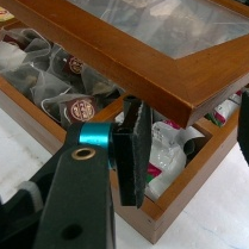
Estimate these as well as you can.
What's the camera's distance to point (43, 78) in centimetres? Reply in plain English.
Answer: I'd say 20 cm.
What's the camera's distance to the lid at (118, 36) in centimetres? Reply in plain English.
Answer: I'd say 11 cm.
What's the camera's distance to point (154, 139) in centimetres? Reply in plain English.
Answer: I'd say 15 cm.
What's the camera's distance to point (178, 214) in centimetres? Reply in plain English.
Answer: I'd say 17 cm.
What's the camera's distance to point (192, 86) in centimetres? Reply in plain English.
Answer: I'd say 9 cm.
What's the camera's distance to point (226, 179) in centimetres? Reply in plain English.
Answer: I'd say 18 cm.
